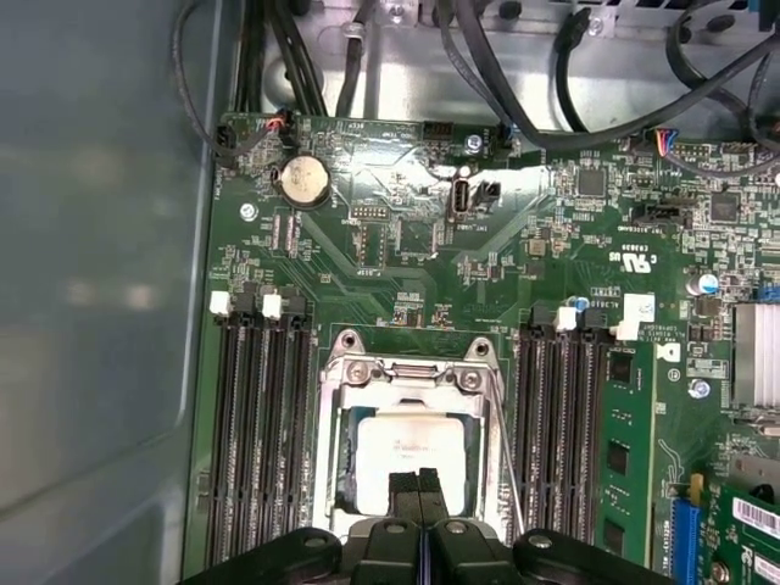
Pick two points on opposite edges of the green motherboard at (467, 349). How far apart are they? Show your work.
Actual size ≈ 22.5 cm
Edge pixels: (201, 346), (734, 352)
Size in the image = √((734 − 201)² + (352 − 346)²) = 533 px
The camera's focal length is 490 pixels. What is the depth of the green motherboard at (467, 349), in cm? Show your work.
Distance = focal length × actual size / size in the image = 490 × 22.5 / 533 = 20.7 cm
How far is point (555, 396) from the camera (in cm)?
19.8
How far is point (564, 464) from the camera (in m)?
0.197
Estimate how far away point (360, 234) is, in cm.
20.6
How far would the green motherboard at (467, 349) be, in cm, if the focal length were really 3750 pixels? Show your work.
Distance = focal length × actual size / size in the image = 3750 × 22.5 / 533 = 158.3 cm
